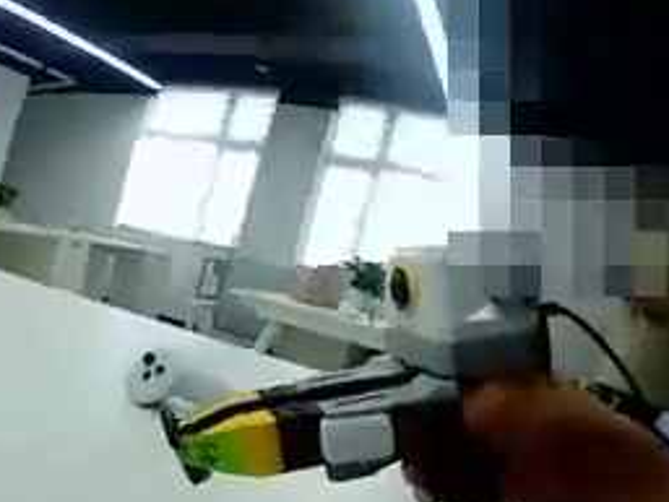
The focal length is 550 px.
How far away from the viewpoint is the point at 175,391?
49.8cm

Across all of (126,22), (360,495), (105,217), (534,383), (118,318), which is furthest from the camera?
(105,217)

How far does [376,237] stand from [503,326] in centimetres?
446.8

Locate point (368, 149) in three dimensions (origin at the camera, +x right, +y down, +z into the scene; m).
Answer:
(0.297, -0.916, 4.875)

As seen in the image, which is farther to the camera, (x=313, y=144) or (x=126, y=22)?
(x=313, y=144)

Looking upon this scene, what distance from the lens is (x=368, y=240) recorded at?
472.6cm

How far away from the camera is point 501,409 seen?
24.3cm

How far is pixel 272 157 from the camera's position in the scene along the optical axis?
17.030ft

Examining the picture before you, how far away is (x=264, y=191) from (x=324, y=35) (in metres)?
1.713

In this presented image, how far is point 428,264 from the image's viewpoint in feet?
0.881

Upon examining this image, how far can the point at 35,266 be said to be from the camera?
3723 mm

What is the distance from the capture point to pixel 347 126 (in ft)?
16.269

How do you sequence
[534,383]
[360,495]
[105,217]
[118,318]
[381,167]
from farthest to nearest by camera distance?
[105,217] > [381,167] > [118,318] > [360,495] > [534,383]

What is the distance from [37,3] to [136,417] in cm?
457.2

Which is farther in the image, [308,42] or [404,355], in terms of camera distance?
[308,42]

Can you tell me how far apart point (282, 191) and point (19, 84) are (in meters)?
3.541

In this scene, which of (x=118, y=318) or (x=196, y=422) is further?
(x=118, y=318)

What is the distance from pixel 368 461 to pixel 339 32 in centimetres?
401.1

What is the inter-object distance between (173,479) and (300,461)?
16.3 centimetres

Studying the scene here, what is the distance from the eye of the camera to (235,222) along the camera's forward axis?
5.233m

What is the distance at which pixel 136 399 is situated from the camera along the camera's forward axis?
49.2 cm

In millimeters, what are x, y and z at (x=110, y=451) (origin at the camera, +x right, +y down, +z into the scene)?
(-169, 144, 366)

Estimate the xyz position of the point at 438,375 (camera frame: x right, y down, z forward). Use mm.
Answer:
(52, 61, 263)
